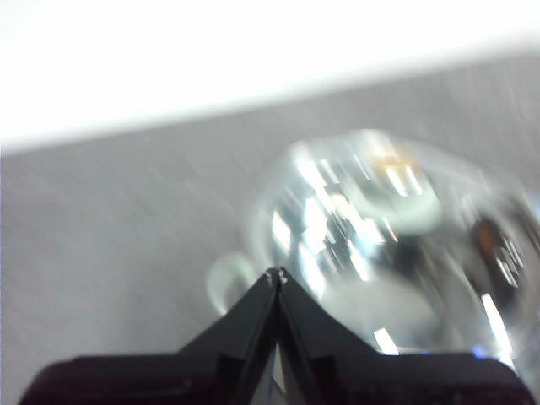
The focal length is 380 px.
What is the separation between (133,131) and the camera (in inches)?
27.28

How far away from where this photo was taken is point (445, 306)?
14.91 inches

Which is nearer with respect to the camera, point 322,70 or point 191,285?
point 191,285

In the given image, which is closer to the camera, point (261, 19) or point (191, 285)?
point (191, 285)

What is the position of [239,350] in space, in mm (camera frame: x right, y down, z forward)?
(-8, 30, 79)

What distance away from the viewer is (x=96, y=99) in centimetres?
72.6

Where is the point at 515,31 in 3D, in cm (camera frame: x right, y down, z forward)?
(54.8, -39.4, 87.9)

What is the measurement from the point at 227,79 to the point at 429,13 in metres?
0.48

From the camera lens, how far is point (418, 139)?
2.101ft

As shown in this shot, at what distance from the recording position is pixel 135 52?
0.70 metres

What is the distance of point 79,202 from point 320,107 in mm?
446

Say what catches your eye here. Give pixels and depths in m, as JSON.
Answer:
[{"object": "lid", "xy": [380, 245], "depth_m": 0.414}]

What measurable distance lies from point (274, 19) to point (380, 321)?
2.062 ft

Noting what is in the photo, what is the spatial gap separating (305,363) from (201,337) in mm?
24

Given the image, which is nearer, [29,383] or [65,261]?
[29,383]

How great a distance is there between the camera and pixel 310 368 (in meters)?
0.07

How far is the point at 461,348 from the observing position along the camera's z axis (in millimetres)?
348

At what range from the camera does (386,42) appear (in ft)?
2.85
